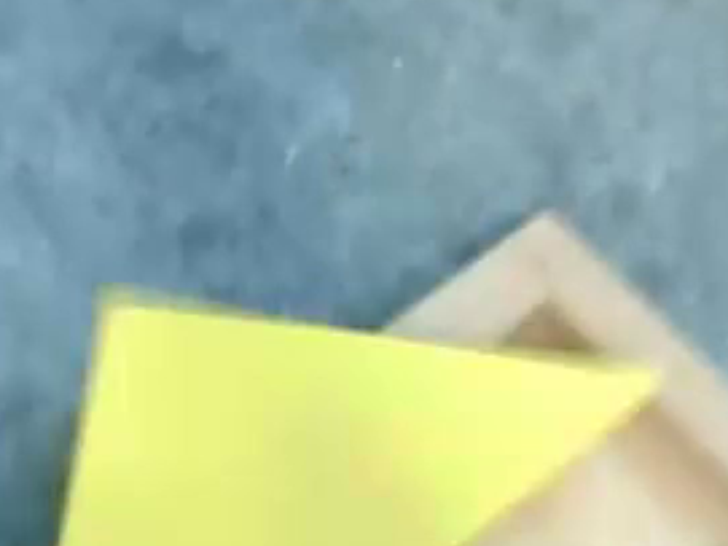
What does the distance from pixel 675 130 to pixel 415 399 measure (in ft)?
0.241

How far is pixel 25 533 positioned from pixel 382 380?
4.9 cm

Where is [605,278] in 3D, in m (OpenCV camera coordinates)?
(0.033, 0.001, 0.167)

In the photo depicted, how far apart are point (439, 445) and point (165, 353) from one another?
3.4 cm

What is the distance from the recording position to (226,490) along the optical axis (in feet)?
0.448

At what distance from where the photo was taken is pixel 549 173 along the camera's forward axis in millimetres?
184

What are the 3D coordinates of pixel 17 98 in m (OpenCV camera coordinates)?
(-0.049, -0.025, 0.181)

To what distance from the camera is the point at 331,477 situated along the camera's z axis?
0.456 feet

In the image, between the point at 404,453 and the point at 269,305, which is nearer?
the point at 404,453

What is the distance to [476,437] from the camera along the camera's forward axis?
14.4 cm

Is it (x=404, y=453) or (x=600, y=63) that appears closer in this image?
(x=404, y=453)

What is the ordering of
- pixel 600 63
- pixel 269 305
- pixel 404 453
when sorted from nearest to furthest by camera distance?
pixel 404 453 → pixel 269 305 → pixel 600 63

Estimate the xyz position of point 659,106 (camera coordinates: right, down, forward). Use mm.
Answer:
(46, -26, 193)

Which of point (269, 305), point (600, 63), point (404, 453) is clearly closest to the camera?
point (404, 453)

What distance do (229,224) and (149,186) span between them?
13 mm

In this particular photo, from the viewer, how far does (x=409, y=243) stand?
0.176 m

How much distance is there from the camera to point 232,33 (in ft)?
0.625

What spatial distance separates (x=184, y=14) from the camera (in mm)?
191

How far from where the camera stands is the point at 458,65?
19.2 cm

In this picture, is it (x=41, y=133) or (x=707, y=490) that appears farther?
(x=41, y=133)

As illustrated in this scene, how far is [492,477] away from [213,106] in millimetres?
74

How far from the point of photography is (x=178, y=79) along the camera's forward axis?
185mm
